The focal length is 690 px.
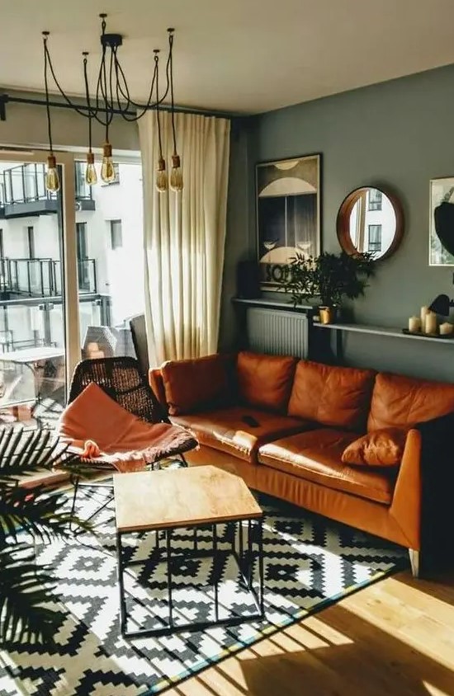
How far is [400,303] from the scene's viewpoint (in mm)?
4402

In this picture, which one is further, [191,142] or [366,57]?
[191,142]

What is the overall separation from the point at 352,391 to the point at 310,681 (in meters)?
2.00

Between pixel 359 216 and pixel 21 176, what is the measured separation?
2244 millimetres

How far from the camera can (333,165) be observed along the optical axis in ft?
15.5

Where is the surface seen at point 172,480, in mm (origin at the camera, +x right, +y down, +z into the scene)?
(-257, 631, 3301)

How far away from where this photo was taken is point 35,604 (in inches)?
44.6

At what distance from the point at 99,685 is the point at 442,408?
88.1 inches

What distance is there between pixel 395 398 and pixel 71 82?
8.79ft

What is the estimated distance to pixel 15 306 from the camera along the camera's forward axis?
15.2ft

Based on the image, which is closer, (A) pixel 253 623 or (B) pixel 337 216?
(A) pixel 253 623

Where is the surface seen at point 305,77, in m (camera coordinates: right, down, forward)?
(0.47, -1.61, 4.11)

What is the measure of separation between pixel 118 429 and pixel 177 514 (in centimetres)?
148

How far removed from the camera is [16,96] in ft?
14.1

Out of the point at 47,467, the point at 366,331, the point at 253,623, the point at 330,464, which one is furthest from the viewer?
the point at 366,331

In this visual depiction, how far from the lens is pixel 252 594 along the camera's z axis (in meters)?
3.19

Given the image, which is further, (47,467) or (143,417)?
(143,417)

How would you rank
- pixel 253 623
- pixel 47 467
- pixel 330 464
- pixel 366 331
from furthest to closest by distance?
1. pixel 366 331
2. pixel 330 464
3. pixel 253 623
4. pixel 47 467

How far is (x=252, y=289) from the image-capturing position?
17.7 ft

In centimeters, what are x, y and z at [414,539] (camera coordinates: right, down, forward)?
(90, 92, 331)

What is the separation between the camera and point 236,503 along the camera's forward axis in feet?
9.87

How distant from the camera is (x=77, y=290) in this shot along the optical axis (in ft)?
15.9

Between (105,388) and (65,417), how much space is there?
1.28 feet
